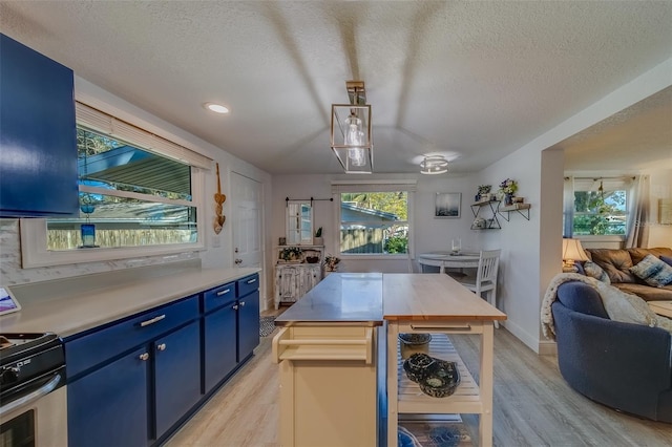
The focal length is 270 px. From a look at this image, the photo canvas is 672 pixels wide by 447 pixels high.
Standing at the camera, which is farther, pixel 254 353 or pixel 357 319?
pixel 254 353

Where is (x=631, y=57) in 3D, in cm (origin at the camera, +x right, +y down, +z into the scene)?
(159, -89, 147)

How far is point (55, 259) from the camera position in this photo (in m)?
1.54

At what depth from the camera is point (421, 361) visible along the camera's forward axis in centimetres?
160

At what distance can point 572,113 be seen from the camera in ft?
7.21

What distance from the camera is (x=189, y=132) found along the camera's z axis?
8.63 ft

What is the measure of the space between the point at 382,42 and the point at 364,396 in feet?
5.66

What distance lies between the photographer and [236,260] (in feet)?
11.2

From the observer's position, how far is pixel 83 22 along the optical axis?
1.23 metres

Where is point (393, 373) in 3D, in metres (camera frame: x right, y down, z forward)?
(0.29, 0.75, 1.37)

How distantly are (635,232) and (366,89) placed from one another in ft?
16.4

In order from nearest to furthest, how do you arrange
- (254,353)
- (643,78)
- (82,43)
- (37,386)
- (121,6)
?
(37,386) < (121,6) < (82,43) < (643,78) < (254,353)

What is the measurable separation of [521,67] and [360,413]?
205 cm

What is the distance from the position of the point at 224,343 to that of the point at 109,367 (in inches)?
37.5

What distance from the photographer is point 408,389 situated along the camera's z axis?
1449mm

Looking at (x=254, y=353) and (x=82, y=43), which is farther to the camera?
(x=254, y=353)

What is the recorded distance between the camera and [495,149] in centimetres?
321

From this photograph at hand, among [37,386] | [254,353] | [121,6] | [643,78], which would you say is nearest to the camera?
[37,386]

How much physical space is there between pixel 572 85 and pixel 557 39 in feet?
2.05

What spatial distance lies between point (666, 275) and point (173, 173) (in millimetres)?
5945

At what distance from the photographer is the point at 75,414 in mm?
1125

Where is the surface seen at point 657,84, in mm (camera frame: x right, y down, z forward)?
(1852, -800, 1570)

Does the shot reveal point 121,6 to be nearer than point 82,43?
Yes
